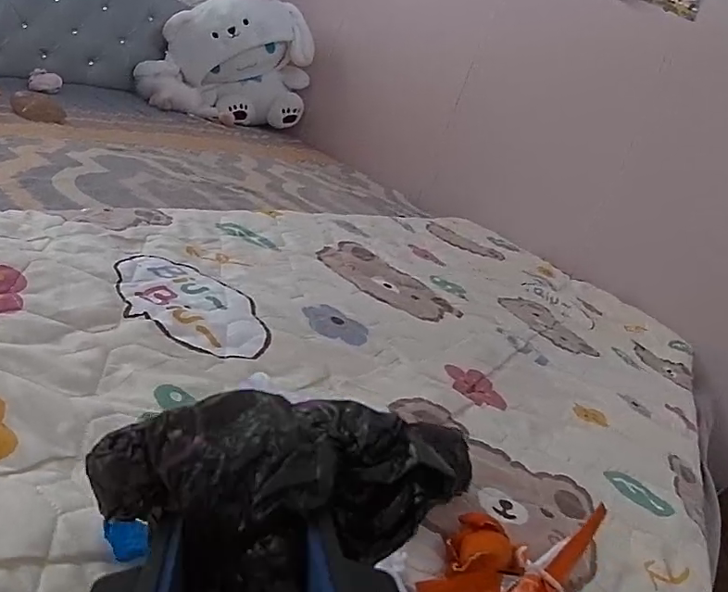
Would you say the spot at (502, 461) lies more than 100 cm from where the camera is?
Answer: no
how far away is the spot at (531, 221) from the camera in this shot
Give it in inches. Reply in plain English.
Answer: The estimated depth of the spot at (531, 221) from the camera is 71.1 in.
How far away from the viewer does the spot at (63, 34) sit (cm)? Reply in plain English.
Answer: Looking through the camera, the spot at (63, 34) is about 169.0 cm away.
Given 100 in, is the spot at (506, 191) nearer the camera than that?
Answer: yes
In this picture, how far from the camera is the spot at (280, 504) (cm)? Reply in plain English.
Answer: The spot at (280, 504) has a depth from the camera of 10.5 cm.
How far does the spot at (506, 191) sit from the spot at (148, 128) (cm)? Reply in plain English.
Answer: The segment joining the spot at (148, 128) and the spot at (506, 191) has a length of 113.4 cm.
